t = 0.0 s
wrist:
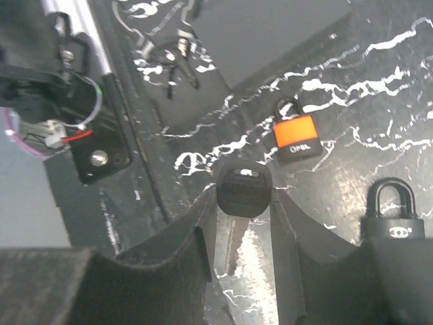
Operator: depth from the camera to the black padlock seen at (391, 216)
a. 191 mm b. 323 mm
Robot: b
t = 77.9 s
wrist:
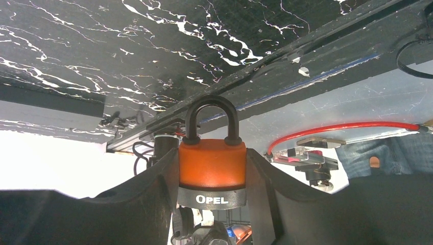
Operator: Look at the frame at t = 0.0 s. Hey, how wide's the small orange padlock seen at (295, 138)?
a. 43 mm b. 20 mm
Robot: a
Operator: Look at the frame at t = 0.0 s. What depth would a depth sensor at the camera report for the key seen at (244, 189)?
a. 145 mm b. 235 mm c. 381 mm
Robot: a
